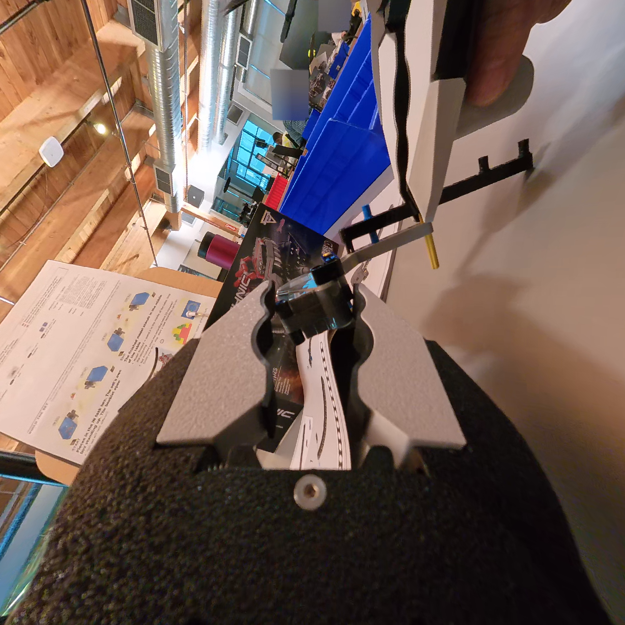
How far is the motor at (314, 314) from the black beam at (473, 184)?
~12.3 centimetres
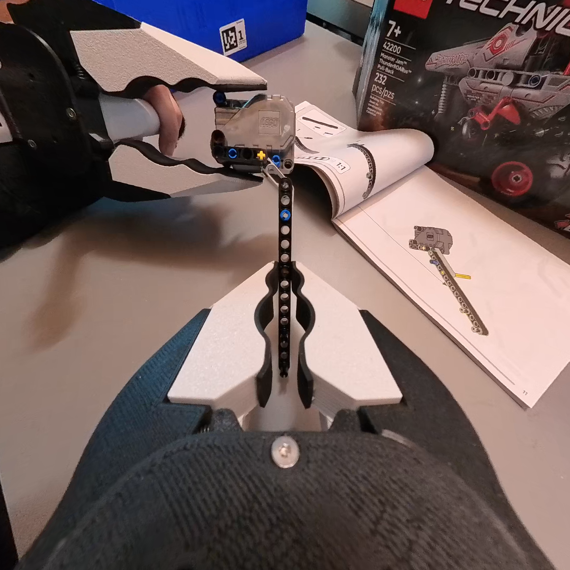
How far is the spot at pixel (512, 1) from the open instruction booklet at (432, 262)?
~17.1 centimetres
